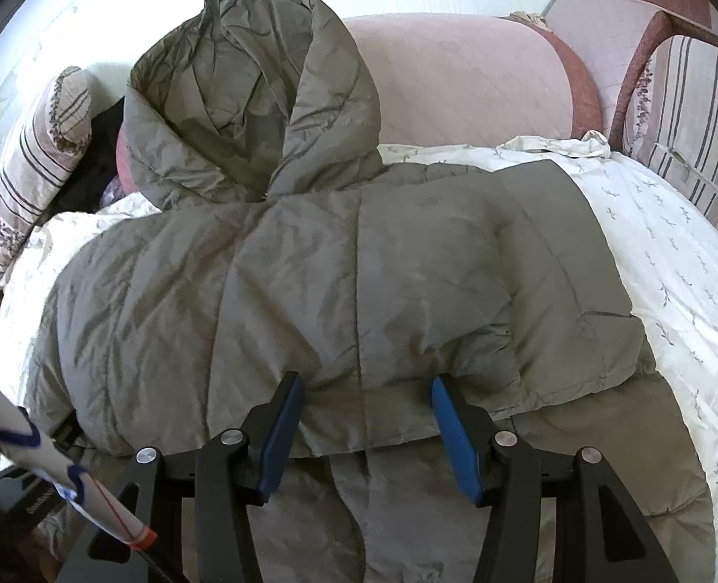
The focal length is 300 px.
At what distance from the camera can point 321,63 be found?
218 mm

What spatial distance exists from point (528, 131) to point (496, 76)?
89 mm

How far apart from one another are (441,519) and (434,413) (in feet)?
0.150

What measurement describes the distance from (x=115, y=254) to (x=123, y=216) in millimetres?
253

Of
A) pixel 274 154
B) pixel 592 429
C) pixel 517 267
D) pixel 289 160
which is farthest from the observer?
pixel 274 154

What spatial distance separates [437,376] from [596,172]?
1.208 feet

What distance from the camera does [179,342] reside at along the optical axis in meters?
0.127

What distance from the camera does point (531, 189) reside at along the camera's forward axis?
17.7 centimetres

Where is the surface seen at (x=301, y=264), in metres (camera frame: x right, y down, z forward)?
(-0.028, -0.013, 0.147)

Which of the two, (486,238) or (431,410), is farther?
(486,238)

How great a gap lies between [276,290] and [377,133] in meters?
0.202

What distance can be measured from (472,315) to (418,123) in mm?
301

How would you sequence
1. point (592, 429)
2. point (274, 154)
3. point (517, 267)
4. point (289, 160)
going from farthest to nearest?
1. point (274, 154)
2. point (289, 160)
3. point (517, 267)
4. point (592, 429)

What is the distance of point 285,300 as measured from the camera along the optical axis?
13.8 centimetres

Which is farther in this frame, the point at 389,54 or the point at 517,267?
the point at 389,54

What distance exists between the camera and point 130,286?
0.147 m

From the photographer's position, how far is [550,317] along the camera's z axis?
4.85 inches

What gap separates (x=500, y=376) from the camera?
111mm

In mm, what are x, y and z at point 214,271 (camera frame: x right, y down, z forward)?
(-78, -11, 151)

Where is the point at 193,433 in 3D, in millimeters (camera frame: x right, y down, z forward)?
(-72, 61, 107)

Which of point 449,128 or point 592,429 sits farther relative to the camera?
point 449,128

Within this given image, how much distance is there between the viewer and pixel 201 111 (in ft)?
0.813

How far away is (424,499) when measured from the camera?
0.098 meters
